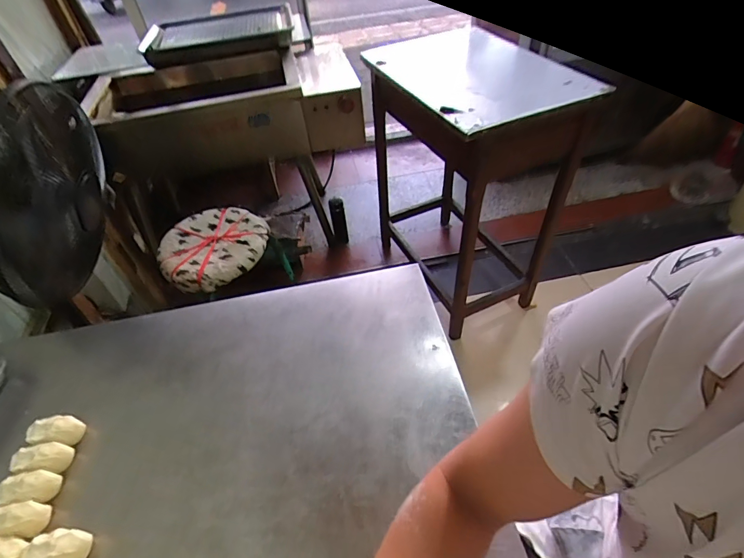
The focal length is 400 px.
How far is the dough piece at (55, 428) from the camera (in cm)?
63.0
